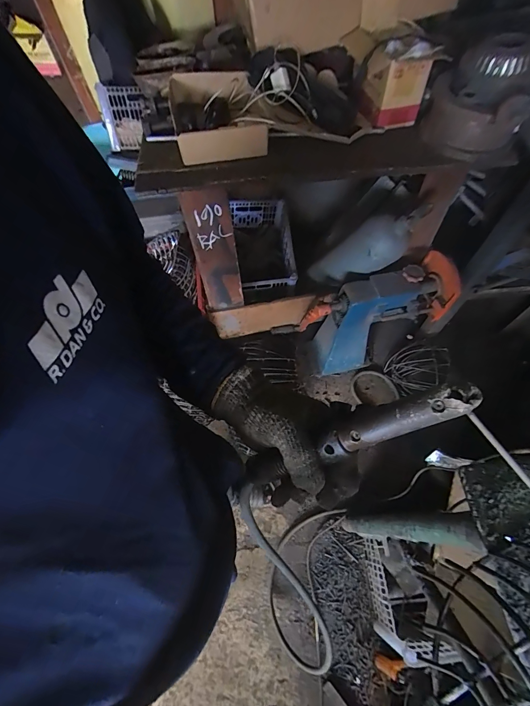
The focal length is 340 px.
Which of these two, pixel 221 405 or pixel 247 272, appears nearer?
pixel 221 405

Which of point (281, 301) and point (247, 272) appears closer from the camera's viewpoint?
point (281, 301)

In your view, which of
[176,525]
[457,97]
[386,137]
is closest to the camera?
[176,525]

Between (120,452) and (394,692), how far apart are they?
46.46 inches

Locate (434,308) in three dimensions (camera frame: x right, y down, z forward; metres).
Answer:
(0.560, -0.146, 1.117)

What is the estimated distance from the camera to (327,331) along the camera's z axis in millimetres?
1226

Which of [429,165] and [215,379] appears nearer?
[215,379]

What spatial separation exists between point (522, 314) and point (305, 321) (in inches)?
32.64

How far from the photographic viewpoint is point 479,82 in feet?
2.359

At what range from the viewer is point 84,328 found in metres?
0.177

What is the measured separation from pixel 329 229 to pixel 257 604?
1.487 metres

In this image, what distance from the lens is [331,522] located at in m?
1.126

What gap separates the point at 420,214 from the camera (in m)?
0.908

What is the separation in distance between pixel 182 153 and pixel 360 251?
21.77 inches

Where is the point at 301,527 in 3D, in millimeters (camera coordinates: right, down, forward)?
(125, 596, 1134)

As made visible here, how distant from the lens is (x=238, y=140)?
813 millimetres

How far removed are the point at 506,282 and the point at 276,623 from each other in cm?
129.7

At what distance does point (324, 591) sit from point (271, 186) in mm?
1535

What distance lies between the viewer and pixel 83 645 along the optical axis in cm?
18.2

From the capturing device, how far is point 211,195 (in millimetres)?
838

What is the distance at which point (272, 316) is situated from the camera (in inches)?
51.42

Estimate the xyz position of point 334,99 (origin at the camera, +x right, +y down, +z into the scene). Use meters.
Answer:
(0.181, -0.657, 0.890)

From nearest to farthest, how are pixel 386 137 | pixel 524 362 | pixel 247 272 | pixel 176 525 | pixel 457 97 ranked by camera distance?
pixel 176 525 < pixel 457 97 < pixel 386 137 < pixel 524 362 < pixel 247 272
